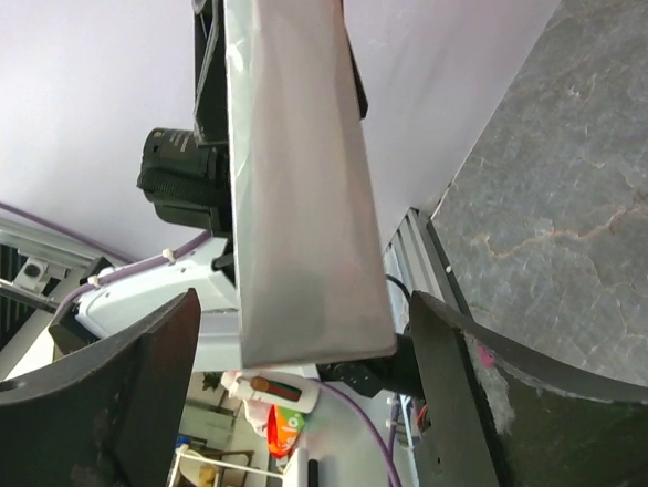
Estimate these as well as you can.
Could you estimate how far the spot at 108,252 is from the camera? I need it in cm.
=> 76.8 centimeters
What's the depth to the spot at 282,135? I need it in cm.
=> 11.8 centimeters
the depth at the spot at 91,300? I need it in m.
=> 0.403 meters
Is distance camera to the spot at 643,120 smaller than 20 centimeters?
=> Nope
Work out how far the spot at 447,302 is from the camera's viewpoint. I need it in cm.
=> 51.5 centimeters
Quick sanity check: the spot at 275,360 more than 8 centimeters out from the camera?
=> Yep
